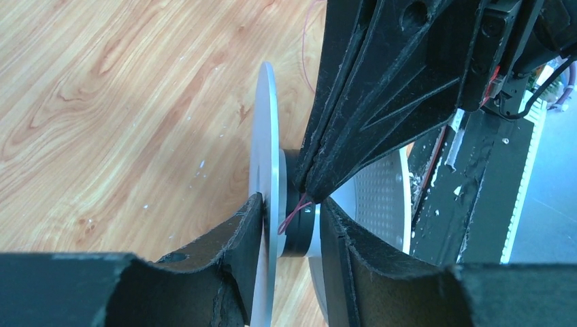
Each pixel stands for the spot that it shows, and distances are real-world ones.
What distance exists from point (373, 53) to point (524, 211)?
404 millimetres

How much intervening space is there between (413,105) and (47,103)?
35.4 cm

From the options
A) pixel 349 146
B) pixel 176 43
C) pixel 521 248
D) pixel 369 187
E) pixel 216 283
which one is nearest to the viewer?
pixel 216 283

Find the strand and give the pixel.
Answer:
[295,210]

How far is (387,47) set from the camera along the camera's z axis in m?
0.098

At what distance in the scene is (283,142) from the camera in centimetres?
34.1

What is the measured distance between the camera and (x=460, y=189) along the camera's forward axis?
1.217 ft

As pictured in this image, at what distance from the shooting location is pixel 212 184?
0.315m

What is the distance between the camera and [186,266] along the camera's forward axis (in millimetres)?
65

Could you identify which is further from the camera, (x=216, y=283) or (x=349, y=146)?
(x=349, y=146)

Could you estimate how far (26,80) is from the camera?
0.301 metres

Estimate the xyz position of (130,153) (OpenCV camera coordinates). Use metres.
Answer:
(-0.170, -0.013, 0.305)

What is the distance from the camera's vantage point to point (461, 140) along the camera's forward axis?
38.9 centimetres

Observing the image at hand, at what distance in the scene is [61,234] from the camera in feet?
0.908

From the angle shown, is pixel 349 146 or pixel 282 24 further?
pixel 282 24

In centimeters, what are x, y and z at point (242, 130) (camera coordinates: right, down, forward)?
(-5.8, -4.1, 33.5)

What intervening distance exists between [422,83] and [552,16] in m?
0.347

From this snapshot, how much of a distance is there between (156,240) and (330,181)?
0.773ft
